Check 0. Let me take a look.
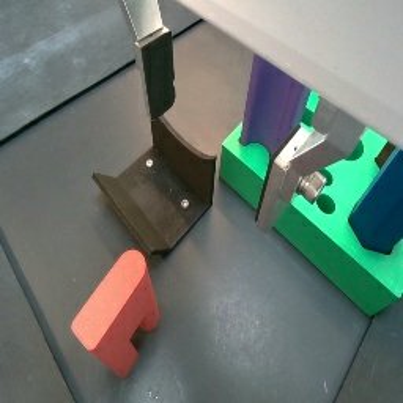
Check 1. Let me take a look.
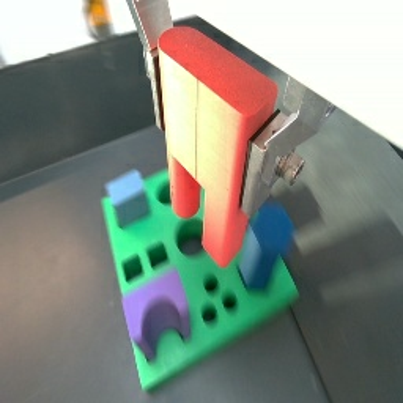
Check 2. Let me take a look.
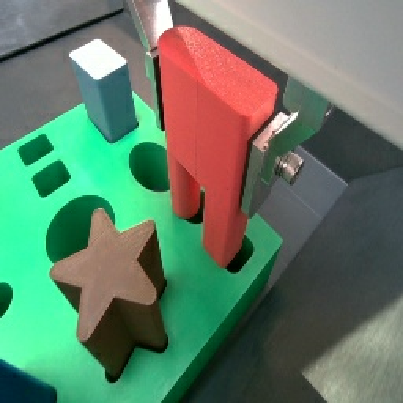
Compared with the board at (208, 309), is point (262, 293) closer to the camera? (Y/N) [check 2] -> N
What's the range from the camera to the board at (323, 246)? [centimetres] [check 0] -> about 27.9 centimetres
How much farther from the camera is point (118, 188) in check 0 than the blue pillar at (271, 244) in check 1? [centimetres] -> 6.7 centimetres
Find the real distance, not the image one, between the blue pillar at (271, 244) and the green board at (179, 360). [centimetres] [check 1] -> about 16.2 centimetres
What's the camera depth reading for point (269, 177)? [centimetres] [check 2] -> about 11.4 centimetres
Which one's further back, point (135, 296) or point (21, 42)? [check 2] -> point (21, 42)
